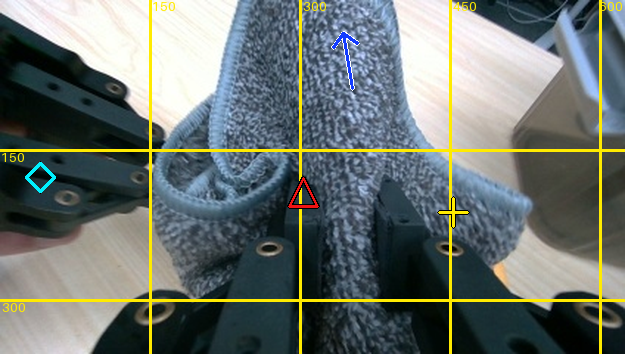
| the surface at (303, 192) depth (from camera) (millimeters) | 84 |
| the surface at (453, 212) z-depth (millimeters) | 93 |
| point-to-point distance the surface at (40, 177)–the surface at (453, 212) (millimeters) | 126 |
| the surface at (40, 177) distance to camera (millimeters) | 99 |
